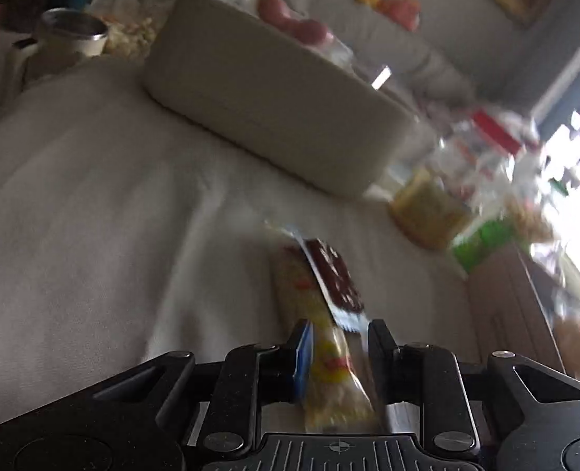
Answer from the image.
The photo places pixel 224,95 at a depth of 11.7 inches.
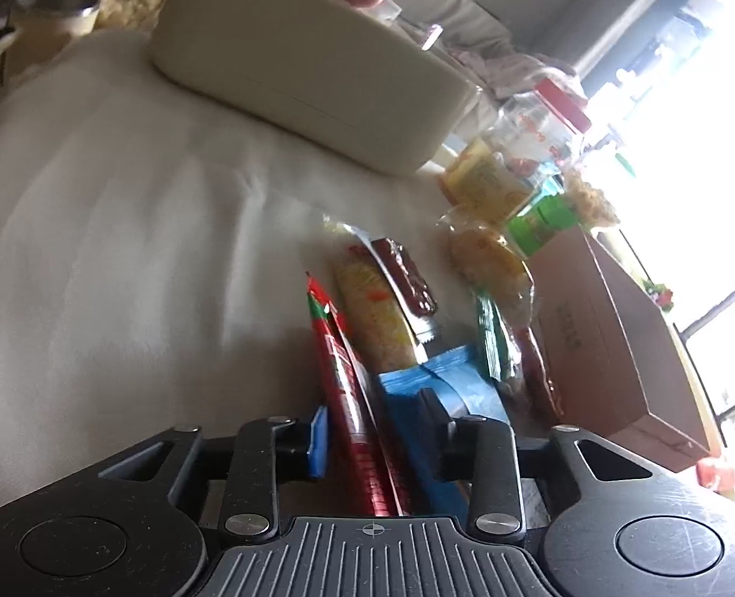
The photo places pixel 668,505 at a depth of 2.2 inches.
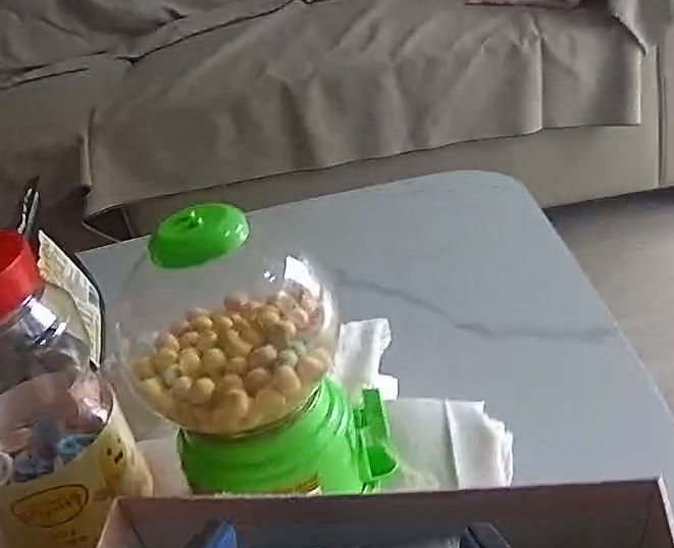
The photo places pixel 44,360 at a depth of 11.3 inches.
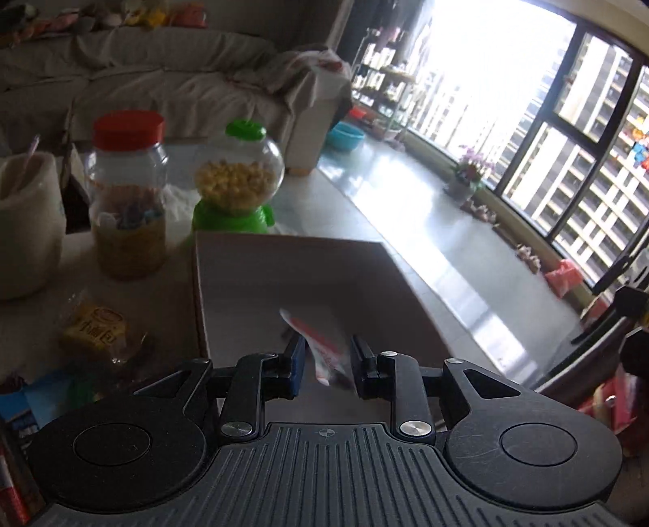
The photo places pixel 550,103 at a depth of 73.5 inches.
